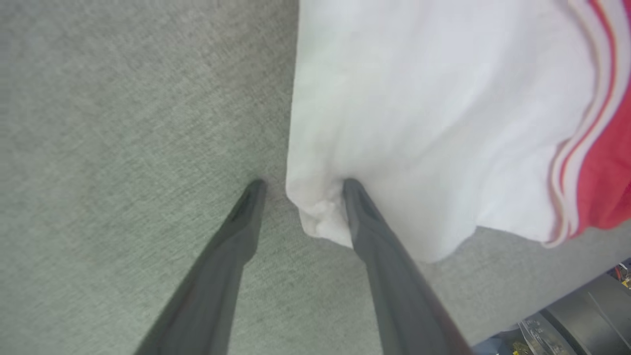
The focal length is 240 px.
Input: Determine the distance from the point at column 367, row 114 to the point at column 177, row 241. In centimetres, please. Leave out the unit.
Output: 9.2
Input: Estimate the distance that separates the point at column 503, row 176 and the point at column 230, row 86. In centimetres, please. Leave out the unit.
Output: 11.6
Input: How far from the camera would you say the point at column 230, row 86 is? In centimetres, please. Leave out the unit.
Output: 8.1
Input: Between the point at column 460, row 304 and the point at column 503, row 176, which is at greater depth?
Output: point at column 460, row 304
